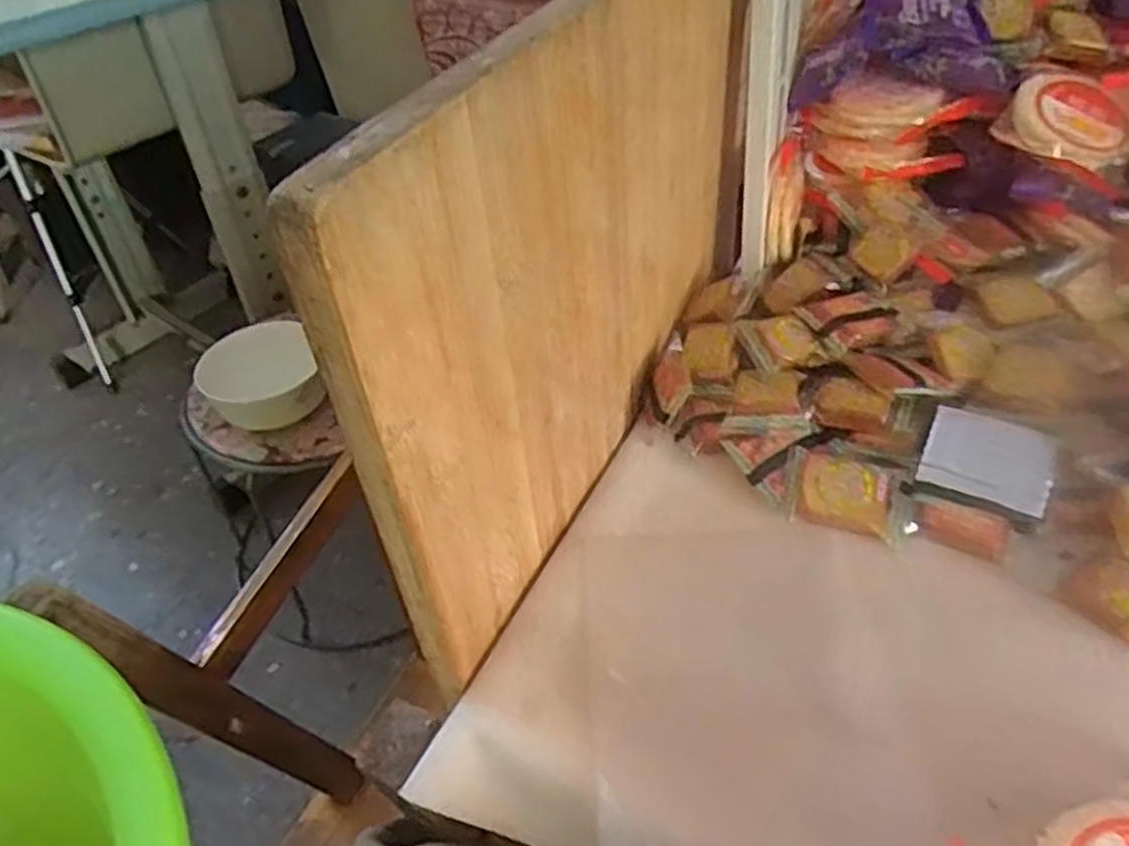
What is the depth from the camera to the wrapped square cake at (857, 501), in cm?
46.8
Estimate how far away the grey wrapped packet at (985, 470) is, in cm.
46.1
